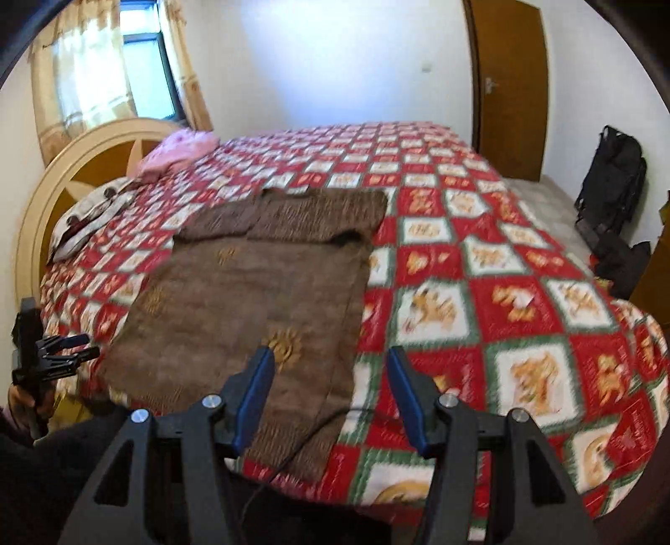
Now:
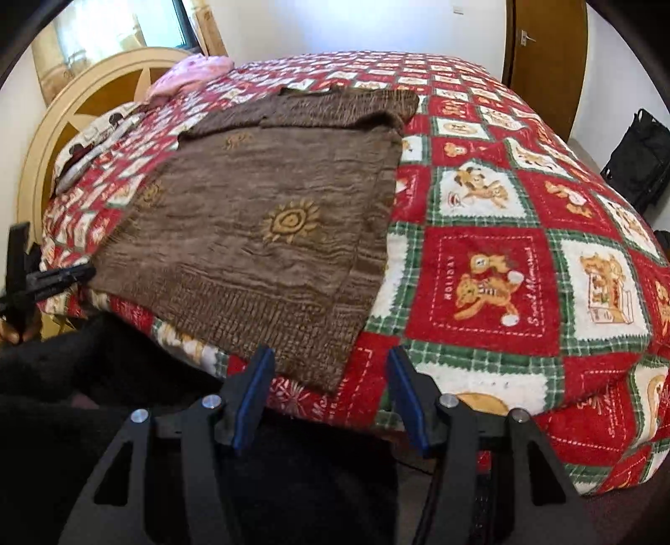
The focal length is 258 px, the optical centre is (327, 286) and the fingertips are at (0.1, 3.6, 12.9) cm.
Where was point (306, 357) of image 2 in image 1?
[299, 463]
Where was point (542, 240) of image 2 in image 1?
[479, 358]
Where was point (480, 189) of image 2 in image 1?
[432, 311]
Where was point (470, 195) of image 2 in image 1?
[423, 320]
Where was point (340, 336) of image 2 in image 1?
[321, 447]
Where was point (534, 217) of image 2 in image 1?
[476, 333]
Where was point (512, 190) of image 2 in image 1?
[461, 307]
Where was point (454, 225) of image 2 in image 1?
[407, 353]
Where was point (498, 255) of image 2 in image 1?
[440, 376]
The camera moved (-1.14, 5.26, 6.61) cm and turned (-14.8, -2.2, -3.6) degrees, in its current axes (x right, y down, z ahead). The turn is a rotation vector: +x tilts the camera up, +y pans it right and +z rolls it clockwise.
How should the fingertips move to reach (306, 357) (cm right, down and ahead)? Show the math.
Match in image 1: (299, 463)
Lens distortion: too large to triangulate
Estimated depth ≈ 14.4 cm
Right of the camera = (x - centre x) · depth / focal length = (306 - 327) · 14.4 / 258 = -1.2 cm
Down from the camera = (y - centre y) · depth / focal length = (357 - 286) · 14.4 / 258 = 4.0 cm
From the fingertips = (right, down, depth) - fingertips = (-1.2, 4.0, 14.4) - (0.1, 3.6, 12.9) = (-1.3, 0.4, 1.5) cm
Is that point where the fingertips would close? maybe
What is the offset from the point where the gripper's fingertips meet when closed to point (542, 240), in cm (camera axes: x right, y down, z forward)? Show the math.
Match in image 1: (479, 358)
Lens distortion: too large to triangulate
Estimated depth ≈ 13.8 cm
Right of the camera ≈ 15.9 cm
Down from the camera ≈ -3.4 cm
From the fingertips = (right, down, depth) - fingertips = (15.9, -3.4, 13.8) - (0.1, 3.6, 12.9) = (15.8, -7.0, 0.9) cm
Is that point where the fingertips would close? no
